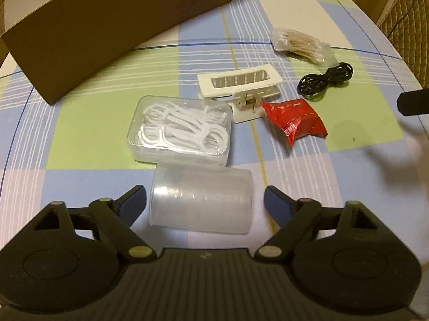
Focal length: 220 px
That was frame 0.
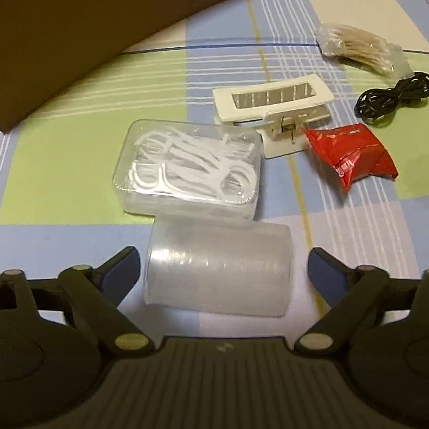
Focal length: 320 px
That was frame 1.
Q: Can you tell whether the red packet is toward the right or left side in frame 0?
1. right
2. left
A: 1.
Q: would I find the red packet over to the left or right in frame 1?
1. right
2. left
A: 1.
